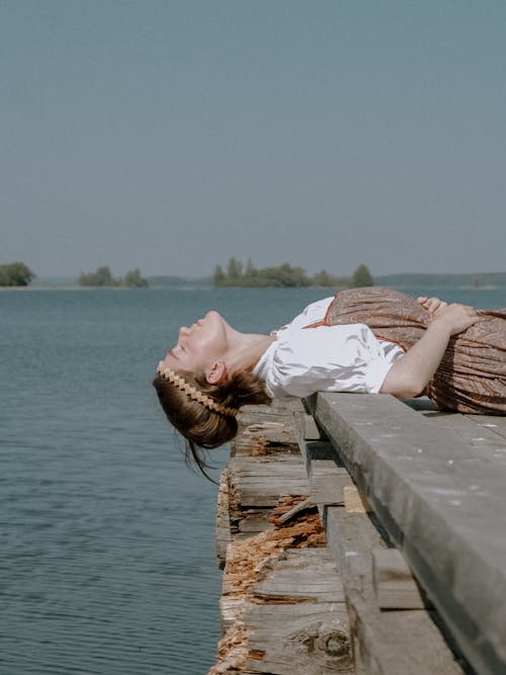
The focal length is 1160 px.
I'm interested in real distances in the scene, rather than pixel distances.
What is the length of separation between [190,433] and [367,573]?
174 cm

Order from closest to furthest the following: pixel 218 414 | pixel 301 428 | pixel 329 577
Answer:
pixel 329 577
pixel 218 414
pixel 301 428

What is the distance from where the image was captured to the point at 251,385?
4602 mm

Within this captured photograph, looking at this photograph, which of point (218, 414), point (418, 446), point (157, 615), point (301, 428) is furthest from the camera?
point (157, 615)

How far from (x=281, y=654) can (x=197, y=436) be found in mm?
1353

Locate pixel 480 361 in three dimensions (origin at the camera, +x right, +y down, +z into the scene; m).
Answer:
(0.94, 0.10, 4.78)

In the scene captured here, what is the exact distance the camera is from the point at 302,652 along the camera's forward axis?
3396 millimetres

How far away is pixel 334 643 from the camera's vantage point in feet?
11.2

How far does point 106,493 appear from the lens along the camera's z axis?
46.3ft

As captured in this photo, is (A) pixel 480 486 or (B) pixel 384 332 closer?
(A) pixel 480 486

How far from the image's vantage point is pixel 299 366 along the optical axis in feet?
14.1

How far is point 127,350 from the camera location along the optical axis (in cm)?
4931

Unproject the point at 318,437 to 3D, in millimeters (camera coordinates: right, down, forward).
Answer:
(274, 421, 4859)

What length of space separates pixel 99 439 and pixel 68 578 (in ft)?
28.9

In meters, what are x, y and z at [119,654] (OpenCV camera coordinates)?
(-0.97, 2.31, 8.41)

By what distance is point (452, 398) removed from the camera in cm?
486

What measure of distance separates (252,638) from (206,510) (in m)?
9.40

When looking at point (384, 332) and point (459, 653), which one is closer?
point (459, 653)

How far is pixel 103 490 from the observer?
14352 mm

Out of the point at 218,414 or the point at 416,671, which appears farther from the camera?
the point at 218,414

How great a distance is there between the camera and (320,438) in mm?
4848

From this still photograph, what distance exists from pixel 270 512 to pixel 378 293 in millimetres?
1865

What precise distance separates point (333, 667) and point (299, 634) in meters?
0.16
